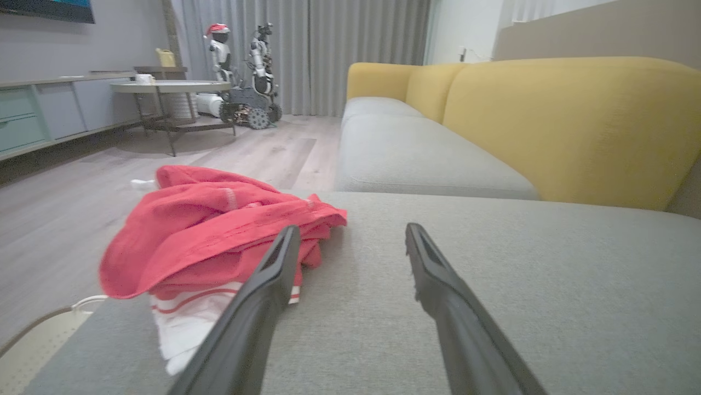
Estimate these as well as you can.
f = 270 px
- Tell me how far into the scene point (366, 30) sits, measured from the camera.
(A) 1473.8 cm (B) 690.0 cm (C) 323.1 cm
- (C) 323.1 cm
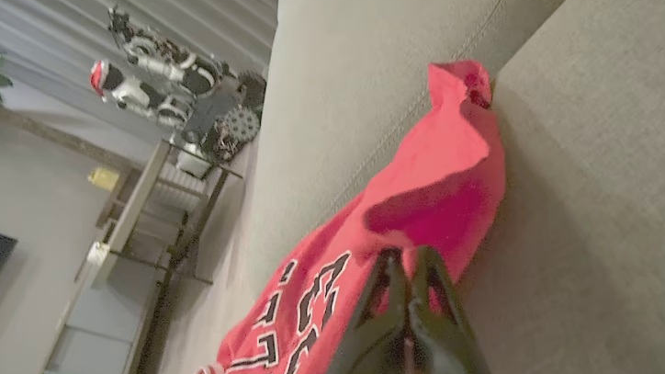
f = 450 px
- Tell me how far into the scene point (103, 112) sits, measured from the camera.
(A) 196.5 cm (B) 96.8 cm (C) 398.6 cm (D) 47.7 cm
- (C) 398.6 cm
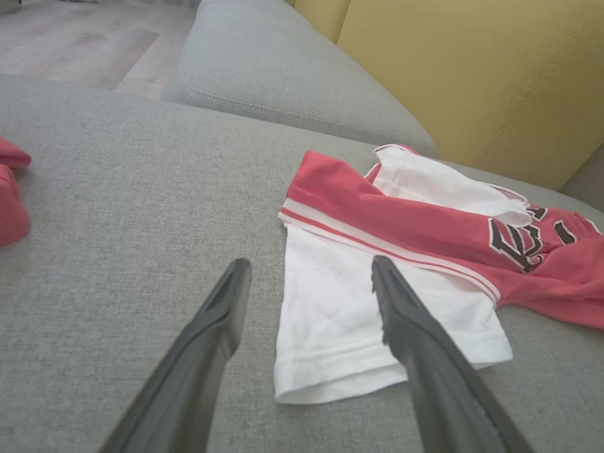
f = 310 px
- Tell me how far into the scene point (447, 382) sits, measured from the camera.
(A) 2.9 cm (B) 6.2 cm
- (B) 6.2 cm
